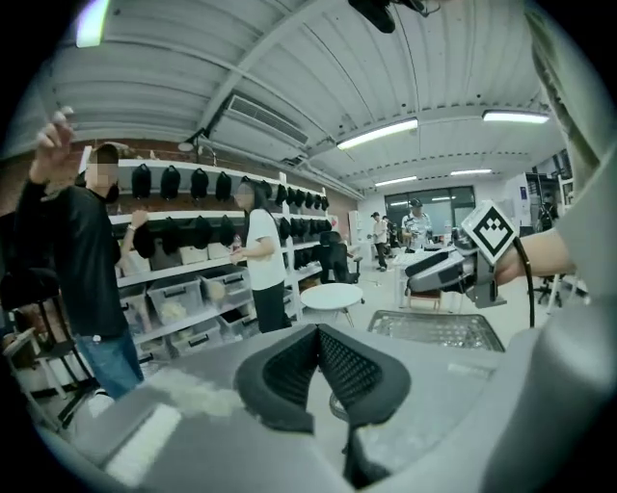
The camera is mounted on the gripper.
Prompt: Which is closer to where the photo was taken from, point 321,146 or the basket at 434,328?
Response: Going with the basket at 434,328.

